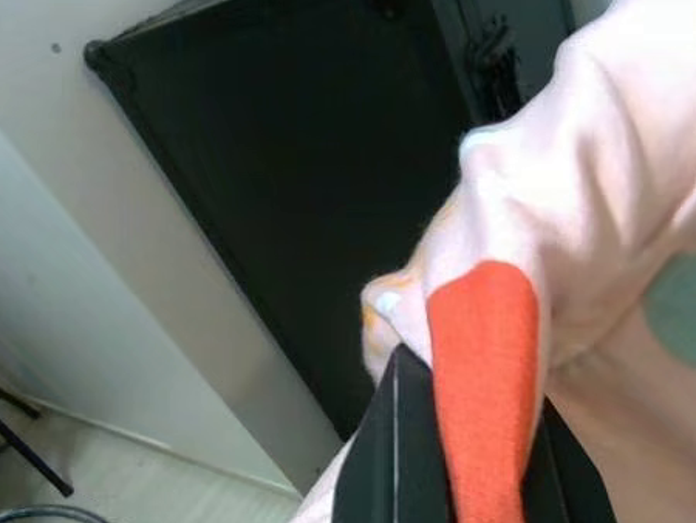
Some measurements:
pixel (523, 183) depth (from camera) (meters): 0.101
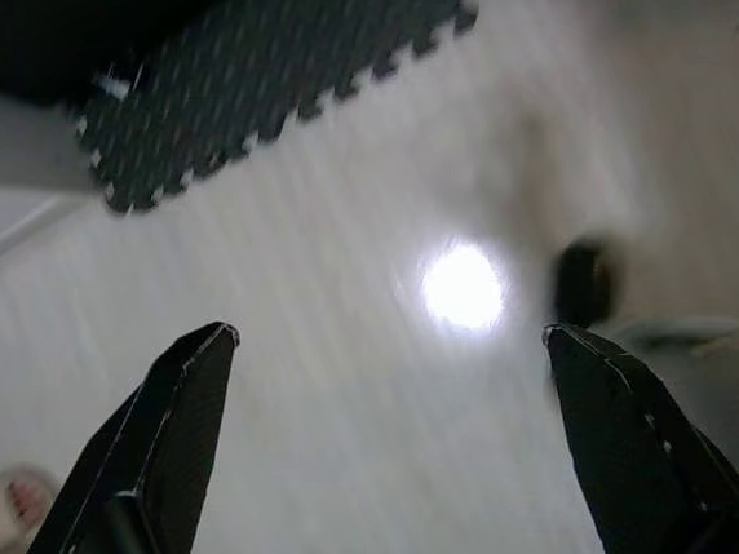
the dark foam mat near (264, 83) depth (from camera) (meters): 0.680
